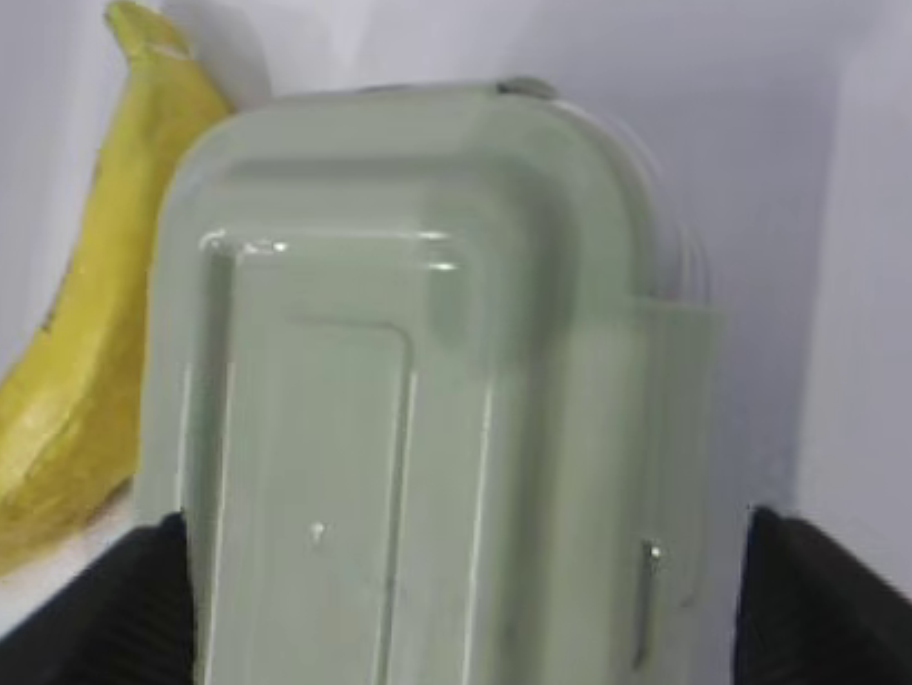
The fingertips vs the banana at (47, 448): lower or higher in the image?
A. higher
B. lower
B

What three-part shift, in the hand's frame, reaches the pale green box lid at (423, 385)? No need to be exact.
0 in left, 0 in up, 2 in forward

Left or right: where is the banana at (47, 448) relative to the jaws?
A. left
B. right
A

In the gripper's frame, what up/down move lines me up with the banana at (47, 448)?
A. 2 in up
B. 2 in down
B

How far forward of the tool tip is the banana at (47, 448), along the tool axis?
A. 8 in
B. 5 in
B

